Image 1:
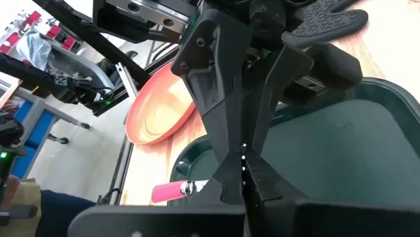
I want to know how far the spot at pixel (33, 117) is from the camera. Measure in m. 2.6m
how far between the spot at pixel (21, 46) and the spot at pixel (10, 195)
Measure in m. 1.4m
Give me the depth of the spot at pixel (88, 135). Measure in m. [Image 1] 3.2m
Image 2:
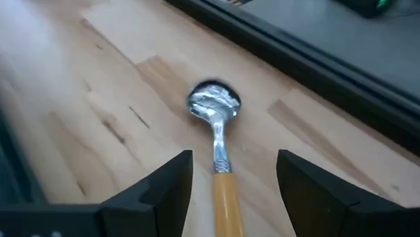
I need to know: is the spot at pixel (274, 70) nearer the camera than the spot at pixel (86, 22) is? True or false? true
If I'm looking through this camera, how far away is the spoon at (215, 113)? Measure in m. 0.2m
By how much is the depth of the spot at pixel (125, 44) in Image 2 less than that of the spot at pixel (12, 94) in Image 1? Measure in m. 2.4m
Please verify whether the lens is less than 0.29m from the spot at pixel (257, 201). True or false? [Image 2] true
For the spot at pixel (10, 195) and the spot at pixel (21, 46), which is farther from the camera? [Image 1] the spot at pixel (21, 46)
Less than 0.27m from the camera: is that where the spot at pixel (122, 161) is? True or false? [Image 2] true
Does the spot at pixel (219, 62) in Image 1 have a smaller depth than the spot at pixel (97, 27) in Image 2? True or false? true
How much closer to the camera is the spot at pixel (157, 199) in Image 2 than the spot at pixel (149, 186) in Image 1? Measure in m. 0.4m
